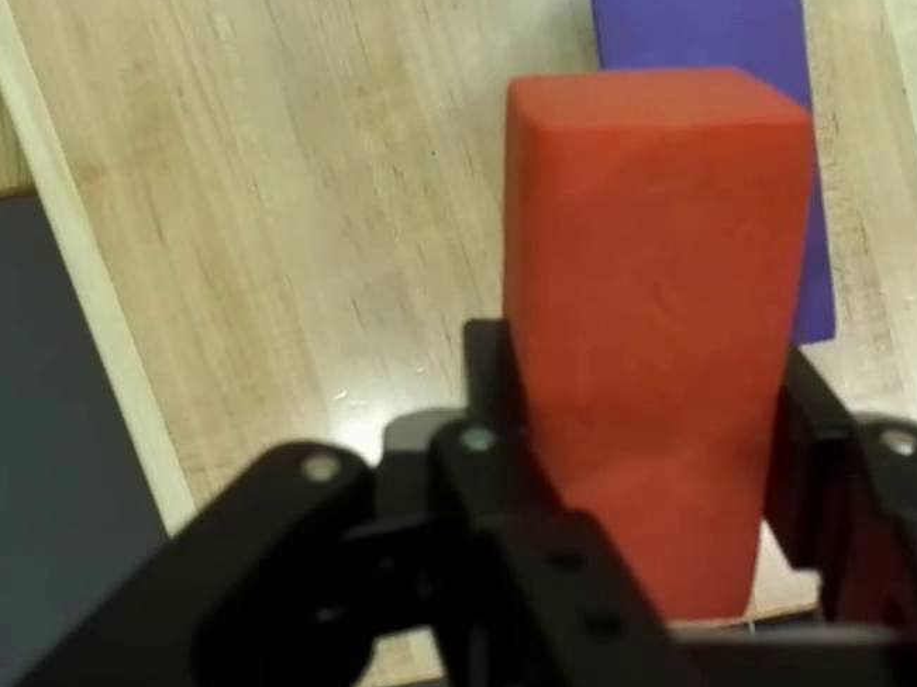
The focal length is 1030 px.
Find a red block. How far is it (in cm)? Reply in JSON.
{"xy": [658, 248], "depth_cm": 13.1}
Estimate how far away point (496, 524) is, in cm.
10.1
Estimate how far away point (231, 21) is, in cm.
43.9
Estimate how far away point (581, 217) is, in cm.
12.9
